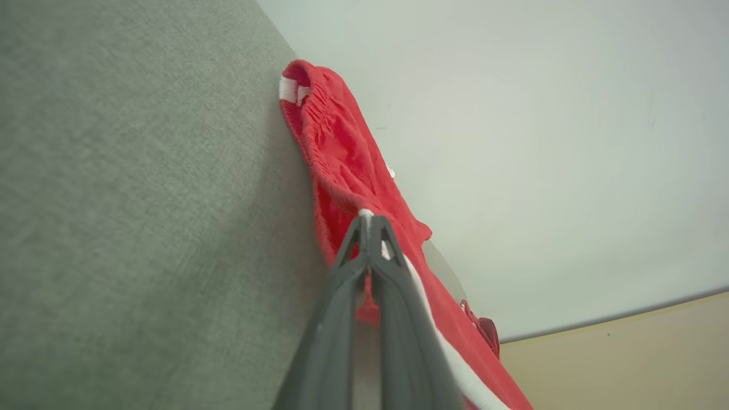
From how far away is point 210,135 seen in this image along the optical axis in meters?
0.152

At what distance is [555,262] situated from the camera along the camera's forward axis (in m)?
0.875

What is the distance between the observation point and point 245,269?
0.143 meters

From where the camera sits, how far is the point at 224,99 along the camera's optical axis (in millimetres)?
174

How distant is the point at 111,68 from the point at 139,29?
0.037m

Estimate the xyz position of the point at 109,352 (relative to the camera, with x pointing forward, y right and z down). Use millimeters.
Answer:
(86, -86, 46)

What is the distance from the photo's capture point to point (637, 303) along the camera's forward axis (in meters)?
1.033

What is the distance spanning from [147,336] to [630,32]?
28.69 inches

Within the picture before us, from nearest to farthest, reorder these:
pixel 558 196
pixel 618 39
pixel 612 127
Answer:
pixel 618 39 → pixel 612 127 → pixel 558 196

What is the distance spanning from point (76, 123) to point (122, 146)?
16mm

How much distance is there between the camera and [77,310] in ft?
0.271

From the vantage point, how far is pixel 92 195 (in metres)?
0.095

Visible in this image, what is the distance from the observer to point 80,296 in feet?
0.277

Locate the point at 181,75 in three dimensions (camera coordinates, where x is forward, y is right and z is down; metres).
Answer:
(0.150, -0.104, -0.079)

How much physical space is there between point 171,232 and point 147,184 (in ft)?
0.074

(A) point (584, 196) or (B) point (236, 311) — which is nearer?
(B) point (236, 311)

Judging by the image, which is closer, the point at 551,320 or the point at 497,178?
the point at 497,178

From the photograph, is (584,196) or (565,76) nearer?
(565,76)

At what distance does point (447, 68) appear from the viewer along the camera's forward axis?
486mm

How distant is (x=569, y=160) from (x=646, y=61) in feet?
0.723

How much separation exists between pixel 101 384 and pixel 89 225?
5.3 cm

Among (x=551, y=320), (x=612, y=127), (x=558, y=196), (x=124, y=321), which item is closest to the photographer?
(x=124, y=321)

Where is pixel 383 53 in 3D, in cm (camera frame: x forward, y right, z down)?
(46.6, 2.9, -28.1)
